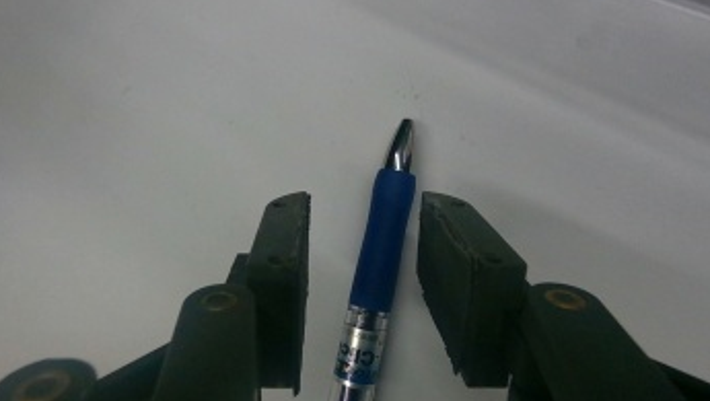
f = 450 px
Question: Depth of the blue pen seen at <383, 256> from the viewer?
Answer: approx. 121 millimeters

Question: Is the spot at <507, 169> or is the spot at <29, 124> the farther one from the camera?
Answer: the spot at <29, 124>

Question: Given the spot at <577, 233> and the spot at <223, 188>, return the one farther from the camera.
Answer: the spot at <223, 188>

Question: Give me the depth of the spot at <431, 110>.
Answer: approx. 134 millimeters

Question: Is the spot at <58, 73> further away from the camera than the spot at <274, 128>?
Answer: yes

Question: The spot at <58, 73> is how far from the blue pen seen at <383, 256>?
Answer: approx. 151 millimeters

